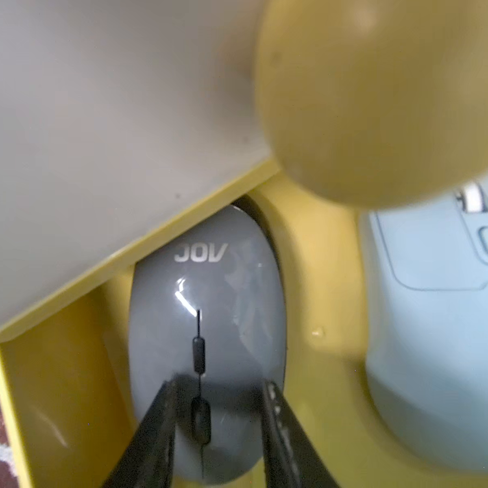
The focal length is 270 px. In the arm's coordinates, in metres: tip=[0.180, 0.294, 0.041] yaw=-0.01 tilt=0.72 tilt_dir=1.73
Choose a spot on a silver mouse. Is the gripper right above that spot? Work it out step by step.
Silver mouse: at (206, 306)
Spot straight below the gripper: (219, 396)
Gap right in the image ≈ -0.003 m
Gap up in the image ≈ 0.028 m
Image right, in the arm's axes = (cos(yaw), sin(yaw)) = (cos(-0.01), sin(-0.01)) = (1.000, -0.010)
Image up, in the arm's axes = (-sin(yaw), cos(yaw)) = (0.010, 1.000)
Move = gap right * image right + gap up * image up = -0.003 * (1.000, -0.010) + 0.028 * (0.010, 1.000) = (-0.003, 0.028) m
Goal = tip + move = (0.180, 0.294) + (-0.003, 0.028) = (0.177, 0.322) m
Distance to move = sqrt((-0.003)^2 + 0.028^2) = 0.028 m
Lined up (within 0.02 m)? 0.028 >= 0.02, so no
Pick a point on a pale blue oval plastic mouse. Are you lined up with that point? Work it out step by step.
Pale blue oval plastic mouse: at (477, 363)
Spot straight below the gripper: (219, 396)
Gap right in the image ≈ 0.081 m
Gap up in the image ≈ 0.013 m
Image right, in the arm's axes = (cos(yaw), sin(yaw)) = (cos(-0.01), sin(-0.01)) = (1.000, -0.010)
Image up, in the arm's axes = (-sin(yaw), cos(yaw)) = (0.010, 1.000)
Move = gap right * image right + gap up * image up = 0.081 * (1.000, -0.010) + 0.013 * (0.010, 1.000) = (0.081, 0.012) m
Goal = tip + move = (0.180, 0.294) + (0.081, 0.012) = (0.261, 0.306) m
Distance to move = sqrt(0.081^2 + 0.012^2) = 0.082 m
Lined up (within 0.02 m)? 0.082 >= 0.02, so no
